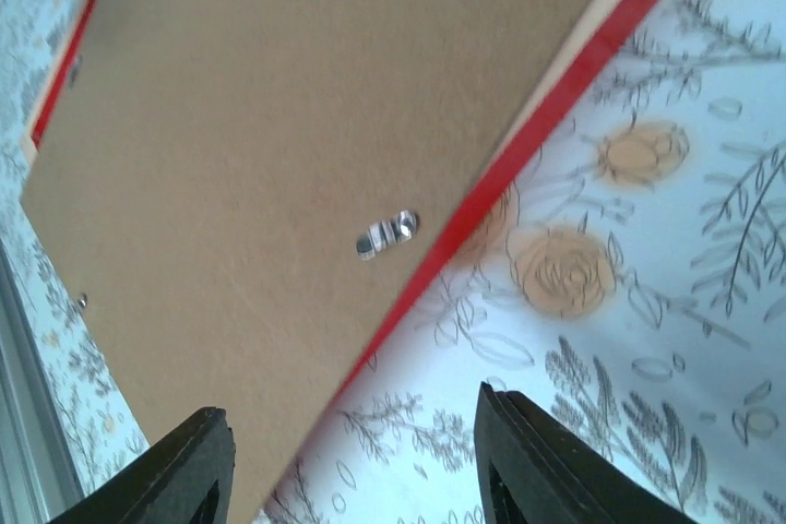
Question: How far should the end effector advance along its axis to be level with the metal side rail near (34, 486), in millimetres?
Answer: 143 millimetres

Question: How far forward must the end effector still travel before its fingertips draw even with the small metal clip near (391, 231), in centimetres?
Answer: 7.1 centimetres

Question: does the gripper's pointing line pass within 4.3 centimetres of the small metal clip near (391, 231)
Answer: yes

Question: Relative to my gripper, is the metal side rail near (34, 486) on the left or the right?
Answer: left

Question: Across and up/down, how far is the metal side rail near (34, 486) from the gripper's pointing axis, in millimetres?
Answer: left: 213 millimetres and down: 198 millimetres

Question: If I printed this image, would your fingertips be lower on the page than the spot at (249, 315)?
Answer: yes

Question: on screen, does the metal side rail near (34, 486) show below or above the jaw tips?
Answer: below

